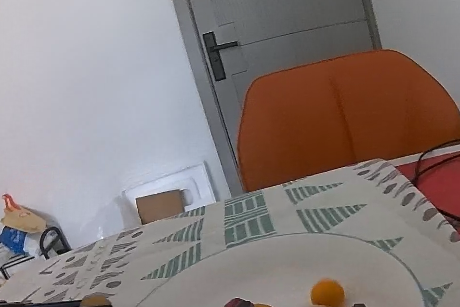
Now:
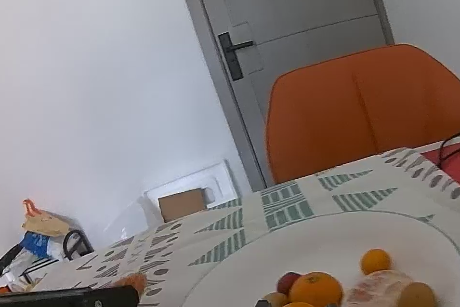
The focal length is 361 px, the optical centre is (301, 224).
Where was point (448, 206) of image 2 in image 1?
[419, 230]
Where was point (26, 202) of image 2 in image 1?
[5, 197]
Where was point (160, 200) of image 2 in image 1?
[138, 200]
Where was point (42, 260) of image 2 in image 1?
[18, 256]
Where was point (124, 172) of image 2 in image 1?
[103, 170]
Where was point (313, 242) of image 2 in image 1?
[264, 265]
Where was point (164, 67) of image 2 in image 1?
[147, 65]
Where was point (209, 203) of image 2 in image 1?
[187, 205]
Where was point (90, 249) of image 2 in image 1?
[66, 247]
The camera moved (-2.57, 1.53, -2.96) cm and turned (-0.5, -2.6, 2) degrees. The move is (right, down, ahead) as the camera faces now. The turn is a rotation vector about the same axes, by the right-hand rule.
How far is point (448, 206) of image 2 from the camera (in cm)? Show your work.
Same point in image 1: (419, 230)
Lens distortion: too large to triangulate
Depth ≈ 32.9 cm
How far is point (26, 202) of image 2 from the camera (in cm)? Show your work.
Same point in image 1: (5, 197)
Lens distortion: too large to triangulate
Depth ≈ 159.1 cm
